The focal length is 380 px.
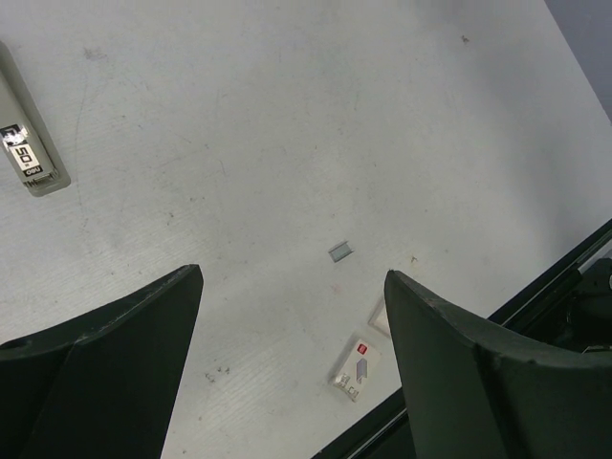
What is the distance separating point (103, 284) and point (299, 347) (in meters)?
0.189

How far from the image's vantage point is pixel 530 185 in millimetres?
492

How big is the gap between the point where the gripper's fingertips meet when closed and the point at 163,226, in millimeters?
238

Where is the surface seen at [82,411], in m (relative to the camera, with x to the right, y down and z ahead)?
(-0.043, 0.035, 0.073)

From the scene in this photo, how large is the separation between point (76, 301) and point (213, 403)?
14.9cm

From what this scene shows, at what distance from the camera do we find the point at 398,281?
0.131 metres

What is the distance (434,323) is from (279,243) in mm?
294

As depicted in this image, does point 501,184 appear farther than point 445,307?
Yes

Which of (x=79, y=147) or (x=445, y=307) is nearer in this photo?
(x=445, y=307)

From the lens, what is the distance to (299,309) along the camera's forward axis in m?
0.375

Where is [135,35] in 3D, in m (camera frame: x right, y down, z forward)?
(-0.168, -0.197, 0.370)

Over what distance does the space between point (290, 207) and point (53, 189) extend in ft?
0.706

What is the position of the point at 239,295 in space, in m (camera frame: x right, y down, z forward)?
(-0.062, 0.059, 0.361)

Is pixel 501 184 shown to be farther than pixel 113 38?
Yes

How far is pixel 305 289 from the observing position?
0.380 meters

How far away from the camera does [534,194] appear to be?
0.491 metres

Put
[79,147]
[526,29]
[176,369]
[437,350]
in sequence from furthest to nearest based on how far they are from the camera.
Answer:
[526,29] > [79,147] > [176,369] > [437,350]

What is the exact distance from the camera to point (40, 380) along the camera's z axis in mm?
61

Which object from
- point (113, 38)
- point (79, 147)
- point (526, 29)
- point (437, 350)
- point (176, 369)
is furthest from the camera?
point (526, 29)

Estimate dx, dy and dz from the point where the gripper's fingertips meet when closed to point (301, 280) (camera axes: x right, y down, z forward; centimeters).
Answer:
(0.3, 3.0, 23.1)

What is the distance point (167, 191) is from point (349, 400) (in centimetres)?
27.1

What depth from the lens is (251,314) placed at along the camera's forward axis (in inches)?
14.20

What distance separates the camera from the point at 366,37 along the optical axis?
45.1cm

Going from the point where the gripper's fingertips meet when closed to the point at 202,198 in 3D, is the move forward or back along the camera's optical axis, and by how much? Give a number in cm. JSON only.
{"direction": "forward", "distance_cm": 21.5}

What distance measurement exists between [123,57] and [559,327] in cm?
57.3

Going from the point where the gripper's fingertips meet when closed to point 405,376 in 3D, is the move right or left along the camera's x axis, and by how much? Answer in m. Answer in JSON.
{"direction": "right", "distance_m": 0.037}

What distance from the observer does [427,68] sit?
0.471 meters
